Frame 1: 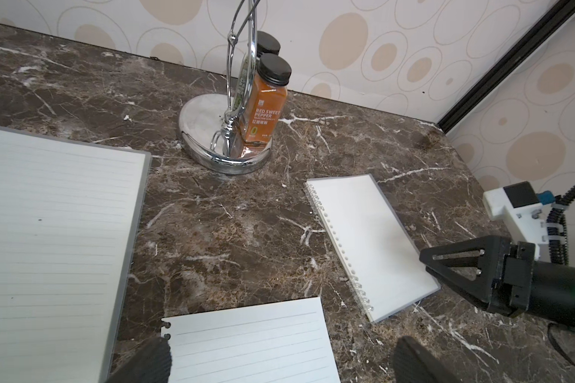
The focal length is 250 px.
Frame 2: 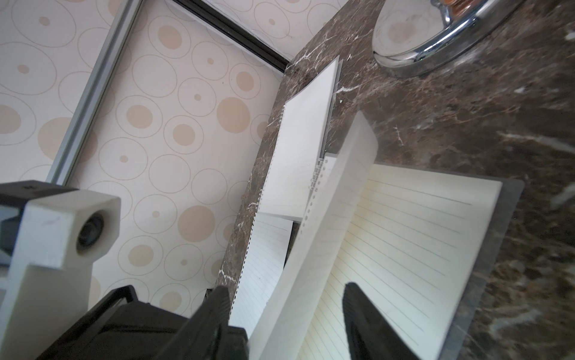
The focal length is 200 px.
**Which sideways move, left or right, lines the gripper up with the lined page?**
right

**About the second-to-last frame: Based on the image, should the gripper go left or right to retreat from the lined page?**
right

